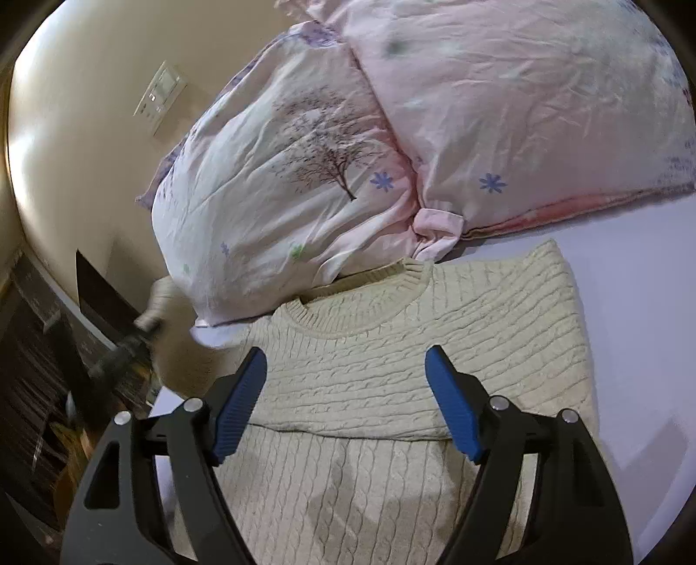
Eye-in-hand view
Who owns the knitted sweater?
Can't tell from the photo
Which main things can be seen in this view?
Sweater, two pillows, pale sheet, wall switch plate, gripper jaws
Tell me the distance from the camera to the point at (391,130). Give it in cm.
26
please estimate depth for the spot at pixel (521,227)
Give it in cm.
24
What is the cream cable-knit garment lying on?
A pale lavender sheet
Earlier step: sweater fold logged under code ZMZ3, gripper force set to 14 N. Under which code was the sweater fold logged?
ZMZ3
